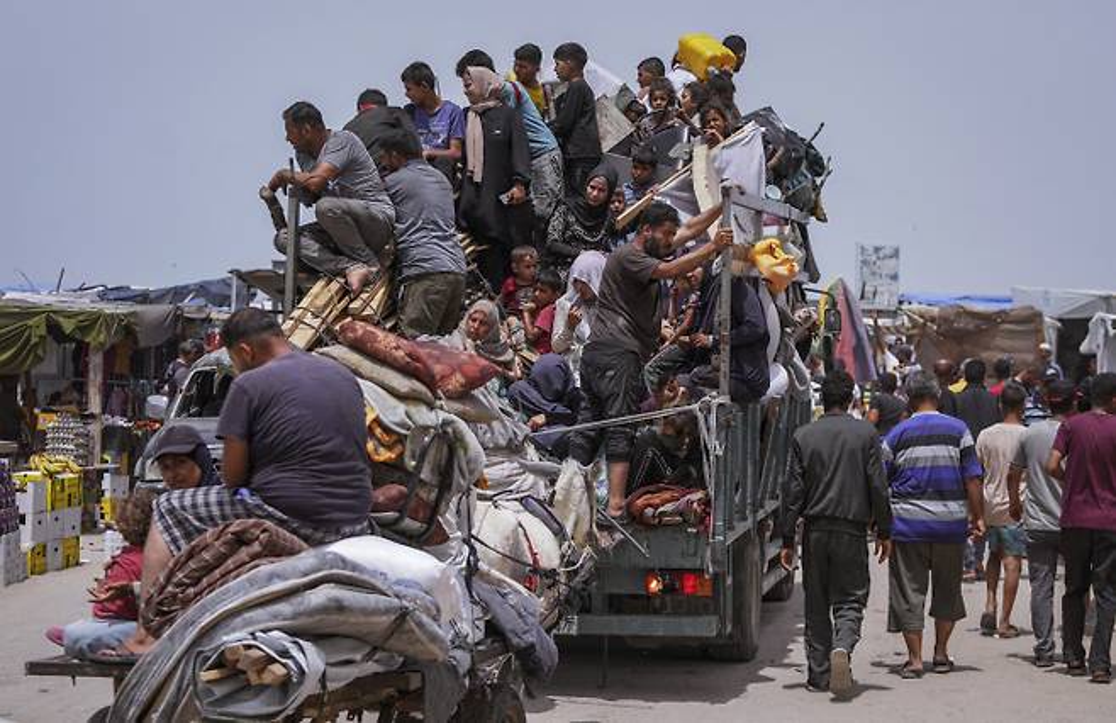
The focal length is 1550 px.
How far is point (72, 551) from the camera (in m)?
17.250
